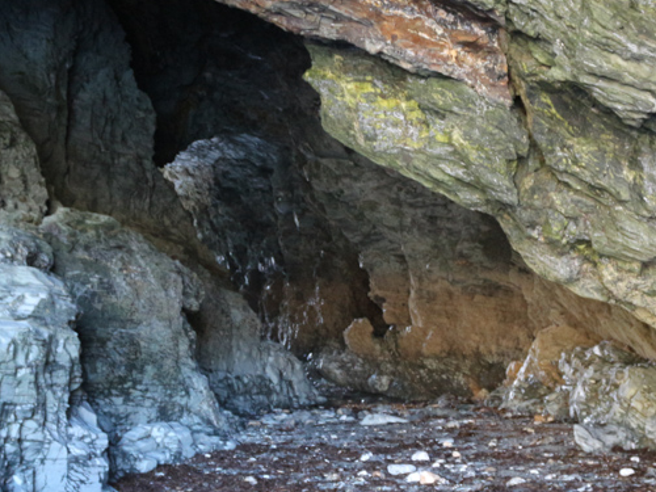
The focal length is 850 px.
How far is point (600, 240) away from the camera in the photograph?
27.0 ft

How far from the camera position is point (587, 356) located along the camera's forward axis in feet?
43.5

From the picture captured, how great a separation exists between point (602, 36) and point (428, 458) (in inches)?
212

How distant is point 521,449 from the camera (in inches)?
418

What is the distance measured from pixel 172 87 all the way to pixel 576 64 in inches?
414

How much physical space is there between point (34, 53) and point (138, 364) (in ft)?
16.2

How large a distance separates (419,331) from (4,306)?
10259mm

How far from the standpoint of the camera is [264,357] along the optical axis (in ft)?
45.2

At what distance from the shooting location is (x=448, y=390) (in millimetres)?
16412

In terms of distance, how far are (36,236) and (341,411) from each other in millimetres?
5814

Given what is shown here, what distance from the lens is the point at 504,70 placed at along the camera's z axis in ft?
26.3

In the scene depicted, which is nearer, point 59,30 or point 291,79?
point 59,30

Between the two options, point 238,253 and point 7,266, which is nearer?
point 7,266

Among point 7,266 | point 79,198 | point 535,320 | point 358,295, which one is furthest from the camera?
point 358,295

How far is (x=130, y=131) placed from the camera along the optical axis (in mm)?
13546

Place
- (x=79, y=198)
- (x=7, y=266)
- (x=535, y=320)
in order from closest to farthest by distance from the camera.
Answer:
(x=7, y=266) < (x=79, y=198) < (x=535, y=320)

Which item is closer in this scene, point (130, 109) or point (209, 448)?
point (209, 448)

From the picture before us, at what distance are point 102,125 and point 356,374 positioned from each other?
754 centimetres

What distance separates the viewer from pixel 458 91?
8.26m

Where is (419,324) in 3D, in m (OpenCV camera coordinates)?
(1.83, 1.60, 17.12)

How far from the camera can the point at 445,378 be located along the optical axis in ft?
54.4

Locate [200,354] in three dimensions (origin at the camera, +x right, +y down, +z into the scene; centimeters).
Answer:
(-194, 165, 1269)

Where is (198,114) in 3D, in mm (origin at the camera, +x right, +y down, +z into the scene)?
(-2571, -2594, 16824)
